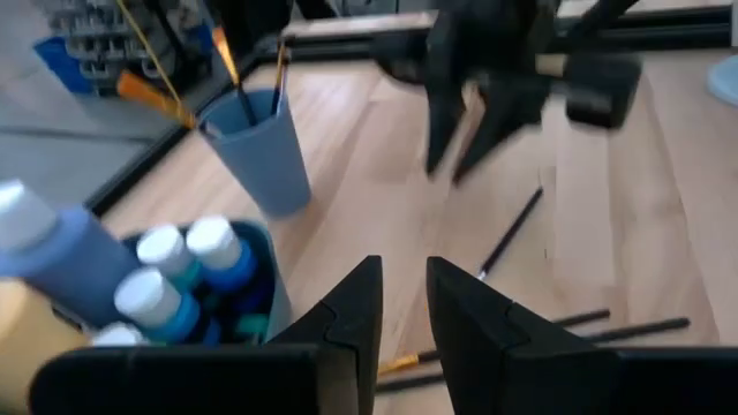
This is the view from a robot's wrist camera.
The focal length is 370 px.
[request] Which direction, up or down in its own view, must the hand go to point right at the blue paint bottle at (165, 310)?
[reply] down
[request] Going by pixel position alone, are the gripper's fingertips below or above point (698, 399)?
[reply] above
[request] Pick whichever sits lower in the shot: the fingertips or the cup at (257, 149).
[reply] the fingertips
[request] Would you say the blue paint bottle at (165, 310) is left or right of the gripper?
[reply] left
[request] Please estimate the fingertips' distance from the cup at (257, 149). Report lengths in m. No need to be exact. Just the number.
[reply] 0.24
